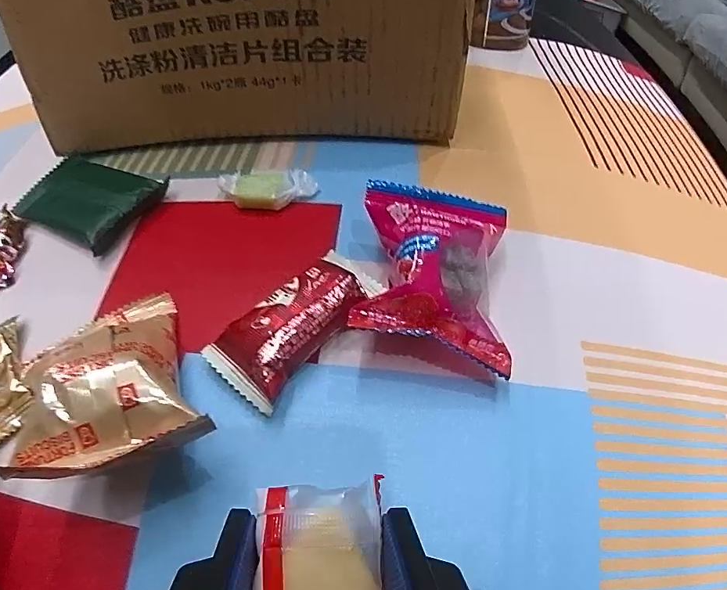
From where the camera is, is the spot at (309,396) the more distant one compared to the spot at (597,89)? Yes or no?
no

how far the mat near (507,418) from the spot at (309,396)
about 6.9 centimetres

Quick one: depth of the mat near (507,418)?
about 15.8 centimetres

Find out if the spot at (494,386) is farther than 30 centimetres from the camera
Yes or no?
no

From where the camera stands, is the spot at (311,63) or the spot at (451,259) closer?
the spot at (451,259)

depth from camera for the spot at (58,464)
about 11.0 centimetres

